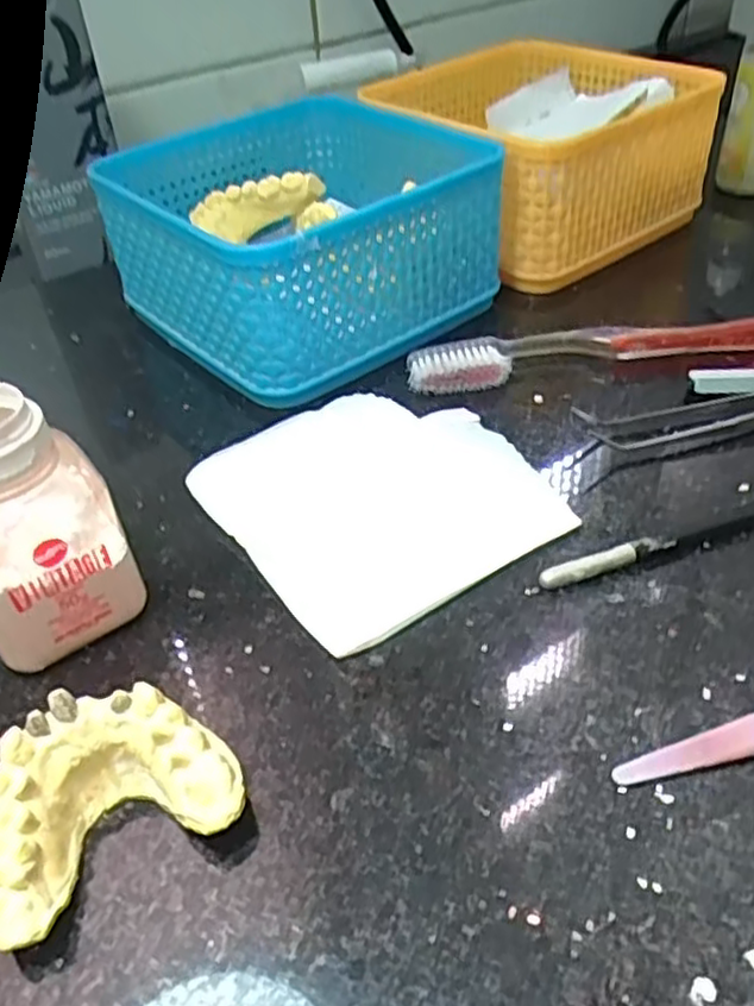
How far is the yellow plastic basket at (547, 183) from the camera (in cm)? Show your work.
Edges: (359, 91), (724, 91)
Physical size ≈ 18.0 cm
Size in the image = 724 − 359 = 365 px
Focal length ≈ 800 px
Depth = focal length × physical size ÷ size in the image = 800 × 18.0 ÷ 365 = 39.5 cm
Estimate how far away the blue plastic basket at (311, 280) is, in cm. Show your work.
Edges: (92, 193), (502, 193)
Physical size ≈ 17.2 cm
Size in the image = 502 − 92 = 410 px
Depth = focal length × physical size ÷ size in the image = 800 × 17.2 ÷ 410 = 33.6 cm
